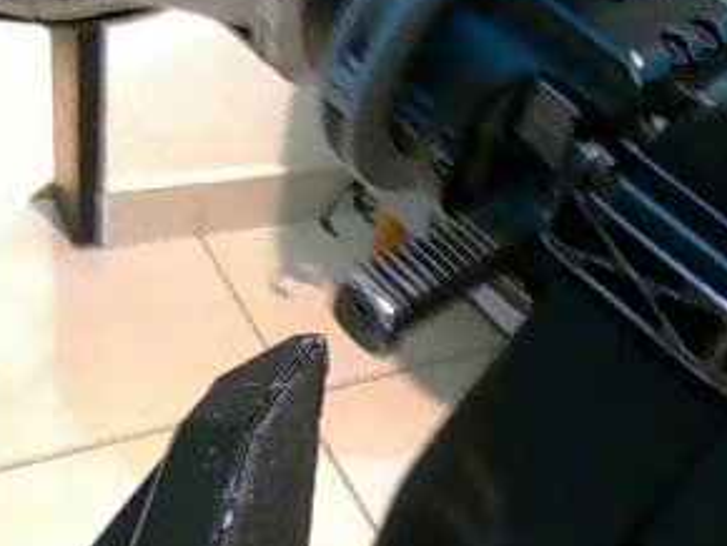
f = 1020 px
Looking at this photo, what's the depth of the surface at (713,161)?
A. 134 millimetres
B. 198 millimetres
A

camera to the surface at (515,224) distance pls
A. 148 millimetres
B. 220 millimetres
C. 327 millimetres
A

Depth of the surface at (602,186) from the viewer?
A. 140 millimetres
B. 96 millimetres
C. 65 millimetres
A

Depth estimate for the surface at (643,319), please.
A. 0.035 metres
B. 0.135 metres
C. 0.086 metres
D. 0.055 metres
B

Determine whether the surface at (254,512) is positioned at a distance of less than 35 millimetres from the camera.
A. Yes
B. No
B

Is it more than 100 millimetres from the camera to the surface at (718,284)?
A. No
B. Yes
B

